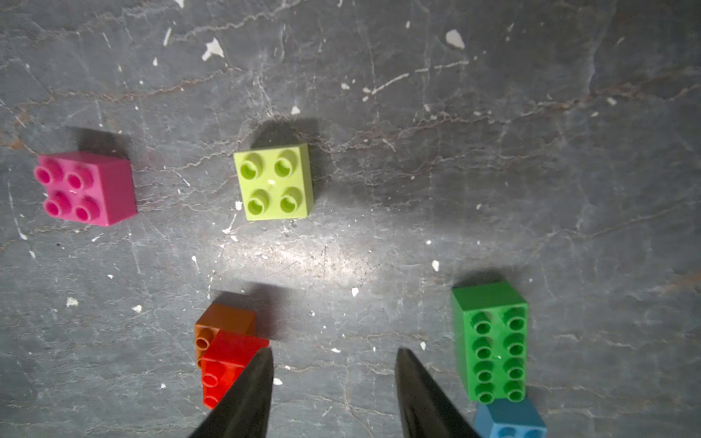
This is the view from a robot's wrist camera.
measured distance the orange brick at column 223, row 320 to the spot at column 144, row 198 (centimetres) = 8.5
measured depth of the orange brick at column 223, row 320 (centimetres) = 15.7
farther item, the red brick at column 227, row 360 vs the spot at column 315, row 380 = spot at column 315, row 380
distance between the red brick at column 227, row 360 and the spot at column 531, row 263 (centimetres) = 17.7
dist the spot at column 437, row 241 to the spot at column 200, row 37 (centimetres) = 15.5
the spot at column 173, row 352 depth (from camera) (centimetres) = 18.7
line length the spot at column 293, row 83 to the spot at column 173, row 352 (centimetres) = 19.9
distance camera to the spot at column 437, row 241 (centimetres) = 14.0
